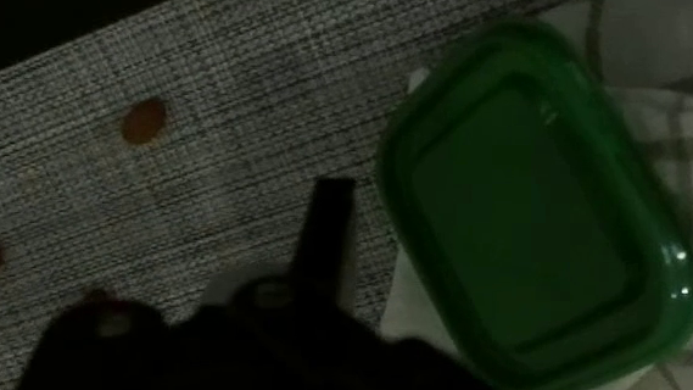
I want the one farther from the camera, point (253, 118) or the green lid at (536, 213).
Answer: Point (253, 118) is the farther one.
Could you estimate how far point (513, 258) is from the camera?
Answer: Looks like 8.9 inches.
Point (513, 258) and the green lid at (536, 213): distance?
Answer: Looks like 0.6 inches.
